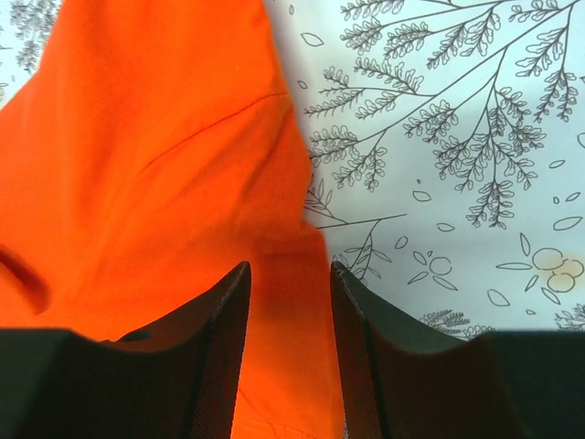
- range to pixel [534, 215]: 12.8 cm
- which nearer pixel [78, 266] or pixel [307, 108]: pixel [307, 108]
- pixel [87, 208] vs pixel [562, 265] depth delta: 4.0 cm
